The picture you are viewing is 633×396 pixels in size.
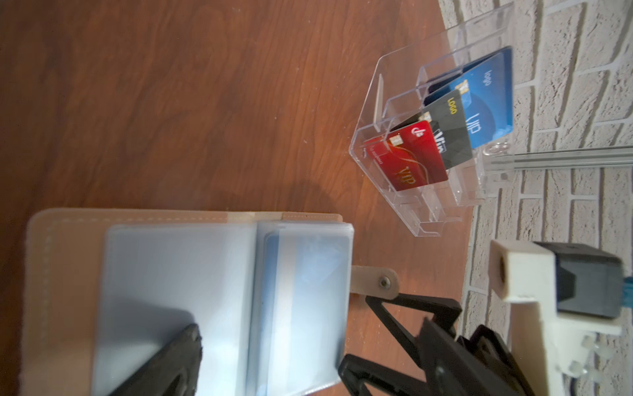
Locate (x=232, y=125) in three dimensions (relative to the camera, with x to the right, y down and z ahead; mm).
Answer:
(-42, -39, 118)

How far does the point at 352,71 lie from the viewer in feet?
0.621

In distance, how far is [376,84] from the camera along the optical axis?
217 millimetres

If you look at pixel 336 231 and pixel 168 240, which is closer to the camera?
pixel 168 240

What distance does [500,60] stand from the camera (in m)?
0.160

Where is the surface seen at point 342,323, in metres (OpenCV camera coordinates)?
(0.020, 0.072, 0.143)

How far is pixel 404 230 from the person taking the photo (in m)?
0.290

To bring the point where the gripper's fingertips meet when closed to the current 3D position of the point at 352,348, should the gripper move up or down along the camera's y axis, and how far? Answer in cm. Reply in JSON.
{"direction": "down", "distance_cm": 8.1}

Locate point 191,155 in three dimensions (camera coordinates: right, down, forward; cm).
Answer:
(-5.6, -2.1, 10.4)

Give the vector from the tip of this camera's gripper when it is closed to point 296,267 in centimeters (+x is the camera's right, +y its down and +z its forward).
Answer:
(-0.8, -1.8, 2.7)

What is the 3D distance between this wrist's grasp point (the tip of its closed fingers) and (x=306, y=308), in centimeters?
3.2

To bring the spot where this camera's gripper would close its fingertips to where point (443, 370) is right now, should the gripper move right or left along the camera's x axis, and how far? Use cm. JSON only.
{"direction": "right", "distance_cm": 4.6}

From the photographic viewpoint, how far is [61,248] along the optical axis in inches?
2.99

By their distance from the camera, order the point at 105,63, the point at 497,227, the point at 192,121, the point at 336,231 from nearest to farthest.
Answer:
the point at 105,63
the point at 192,121
the point at 336,231
the point at 497,227

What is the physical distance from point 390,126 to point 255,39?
11.8 cm

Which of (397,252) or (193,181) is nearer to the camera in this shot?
(193,181)

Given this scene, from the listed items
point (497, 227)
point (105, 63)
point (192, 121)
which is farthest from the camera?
point (497, 227)

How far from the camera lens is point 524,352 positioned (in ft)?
0.439

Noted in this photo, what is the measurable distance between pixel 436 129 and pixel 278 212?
6.06 inches

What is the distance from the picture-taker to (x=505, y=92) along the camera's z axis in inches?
7.05

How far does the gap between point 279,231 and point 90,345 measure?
0.081 meters

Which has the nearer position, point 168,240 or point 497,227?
point 168,240

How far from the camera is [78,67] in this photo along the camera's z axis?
0.254 ft

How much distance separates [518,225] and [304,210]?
29.91 inches

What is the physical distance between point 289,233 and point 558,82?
0.627 metres

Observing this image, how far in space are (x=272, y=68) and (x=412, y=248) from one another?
284 mm

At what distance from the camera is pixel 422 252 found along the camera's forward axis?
34.8 centimetres
